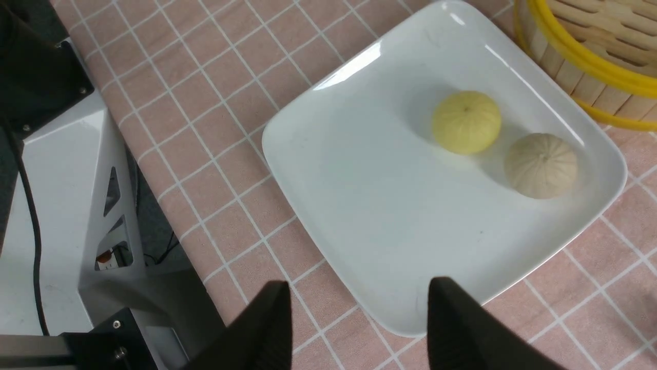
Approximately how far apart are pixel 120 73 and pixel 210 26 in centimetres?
11.1

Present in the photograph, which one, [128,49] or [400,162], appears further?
[128,49]

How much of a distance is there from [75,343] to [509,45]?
0.437 m

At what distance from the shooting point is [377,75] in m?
0.443

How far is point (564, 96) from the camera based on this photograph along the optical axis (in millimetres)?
388

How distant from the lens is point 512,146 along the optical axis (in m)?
0.378

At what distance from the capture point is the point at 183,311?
696 mm

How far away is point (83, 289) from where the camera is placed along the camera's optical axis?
58.1 cm

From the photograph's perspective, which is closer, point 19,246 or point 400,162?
point 400,162

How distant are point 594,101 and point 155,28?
0.444m

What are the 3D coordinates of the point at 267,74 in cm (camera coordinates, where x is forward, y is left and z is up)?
(47.3, 7.2, 12.1)

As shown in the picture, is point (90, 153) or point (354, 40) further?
point (90, 153)

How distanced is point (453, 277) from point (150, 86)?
1.192ft

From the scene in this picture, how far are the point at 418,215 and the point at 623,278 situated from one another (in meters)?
0.163

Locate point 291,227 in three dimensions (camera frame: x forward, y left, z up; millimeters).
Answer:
(423, 43, -31)

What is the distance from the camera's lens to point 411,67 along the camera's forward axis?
0.439 m

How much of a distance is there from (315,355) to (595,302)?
223 millimetres

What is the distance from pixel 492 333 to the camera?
0.285ft

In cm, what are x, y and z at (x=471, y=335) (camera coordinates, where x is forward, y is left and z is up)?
(8.6, -2.5, -2.6)

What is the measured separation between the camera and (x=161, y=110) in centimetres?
48.5

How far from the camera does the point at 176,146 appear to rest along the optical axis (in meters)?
0.469

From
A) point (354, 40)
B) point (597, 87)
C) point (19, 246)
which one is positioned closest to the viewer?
point (597, 87)

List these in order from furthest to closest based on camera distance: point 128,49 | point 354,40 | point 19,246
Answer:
point 19,246 > point 128,49 > point 354,40
